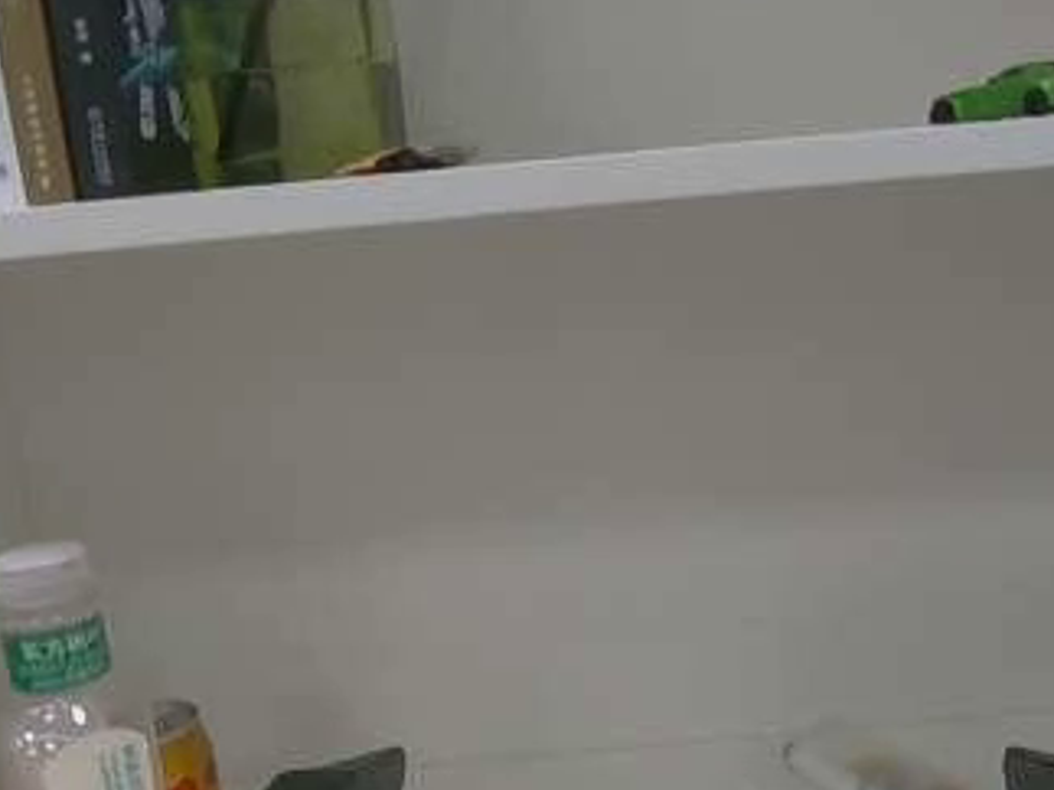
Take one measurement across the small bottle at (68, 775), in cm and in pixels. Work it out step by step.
Real span ≈ 5.9 cm
Opposite edges: (6, 781), (153, 769)
Span in the image = √((153 − 6)² + (781 − 769)²) = 147 px
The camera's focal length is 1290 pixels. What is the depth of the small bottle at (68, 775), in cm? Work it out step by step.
Depth = focal length × real span / span in the image = 1290 × 5.9 / 147 = 51.8 cm
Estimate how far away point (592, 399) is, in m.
0.733
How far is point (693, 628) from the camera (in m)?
0.765
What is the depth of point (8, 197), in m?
0.522
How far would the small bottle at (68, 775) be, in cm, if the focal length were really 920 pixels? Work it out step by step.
Depth = focal length × real span / span in the image = 920 × 5.9 / 147 = 36.9 cm
